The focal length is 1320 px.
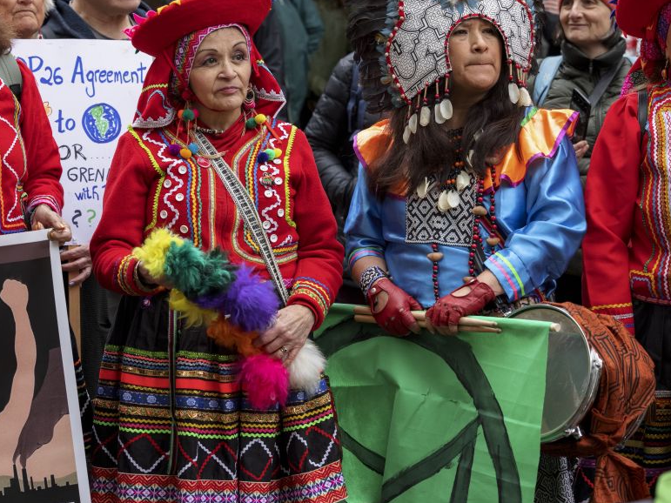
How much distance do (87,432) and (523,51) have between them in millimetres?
1935

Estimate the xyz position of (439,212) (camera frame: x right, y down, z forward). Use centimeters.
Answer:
(35, -13, 445)

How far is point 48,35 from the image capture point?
545 cm

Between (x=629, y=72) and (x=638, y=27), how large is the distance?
322mm

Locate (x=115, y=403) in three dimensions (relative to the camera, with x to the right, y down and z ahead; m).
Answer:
(-0.70, 0.48, 4.18)

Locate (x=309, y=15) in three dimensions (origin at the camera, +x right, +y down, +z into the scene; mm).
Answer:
(-163, -1482, 8272)

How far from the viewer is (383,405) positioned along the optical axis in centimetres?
463

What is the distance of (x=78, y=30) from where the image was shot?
18.0 feet

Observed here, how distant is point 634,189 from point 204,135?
4.95ft

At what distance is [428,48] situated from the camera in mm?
4459

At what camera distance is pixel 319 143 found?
6115mm

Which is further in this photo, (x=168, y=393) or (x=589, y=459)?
(x=589, y=459)

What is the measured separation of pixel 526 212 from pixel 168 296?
48.5 inches

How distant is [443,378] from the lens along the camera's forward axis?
14.6 feet

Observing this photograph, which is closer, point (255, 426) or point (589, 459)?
point (255, 426)

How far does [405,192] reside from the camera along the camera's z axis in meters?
4.49

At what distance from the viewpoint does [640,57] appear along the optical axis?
4840mm

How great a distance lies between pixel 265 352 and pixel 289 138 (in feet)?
2.42

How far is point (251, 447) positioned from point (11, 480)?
30.1 inches

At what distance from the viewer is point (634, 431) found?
4.37 meters
